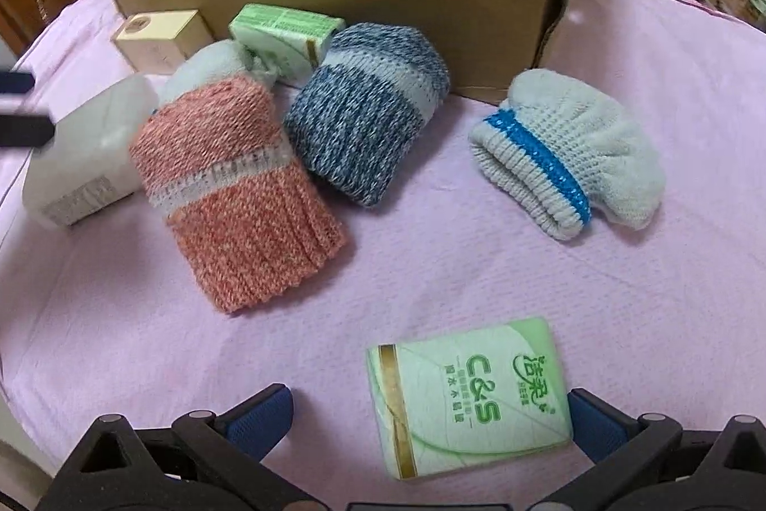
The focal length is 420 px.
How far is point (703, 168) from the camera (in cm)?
18.6
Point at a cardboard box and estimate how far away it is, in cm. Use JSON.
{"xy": [154, 40], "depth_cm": 17.3}
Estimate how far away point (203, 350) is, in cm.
15.2
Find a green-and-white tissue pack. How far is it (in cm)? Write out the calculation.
Location: (479, 396)
Edge pixels: (377, 415), (562, 379)
Apparent size = sqrt((562 - 377)^2 + (415 - 379)^2) = 188 px
True size ≈ 6.2 cm
Depth = focal length * true size / apparent size = 420 * 6.2 / 188 = 13.9 cm
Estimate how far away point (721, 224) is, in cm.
17.5
